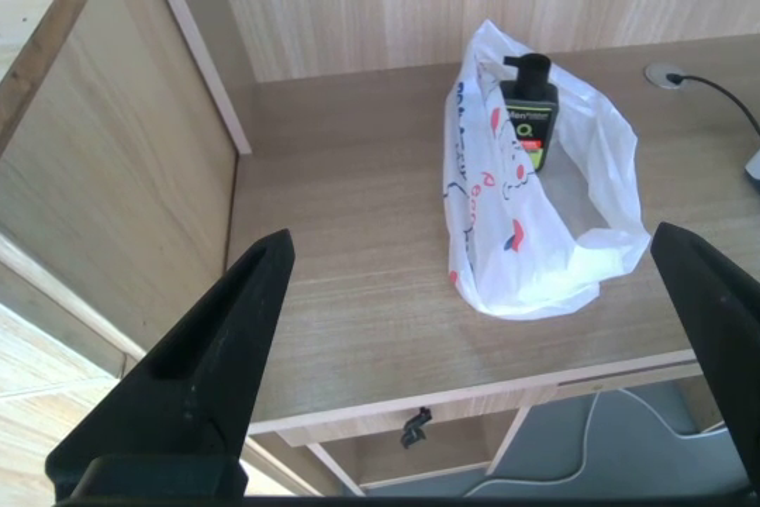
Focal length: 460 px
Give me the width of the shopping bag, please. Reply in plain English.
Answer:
Side to side, the width of the shopping bag is about 0.201 m.
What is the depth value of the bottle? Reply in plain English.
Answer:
As far as I can tell, the bottle is 0.455 m from the camera.
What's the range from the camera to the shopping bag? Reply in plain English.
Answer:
Along the camera's viewing axis, the shopping bag is 0.332 m out.
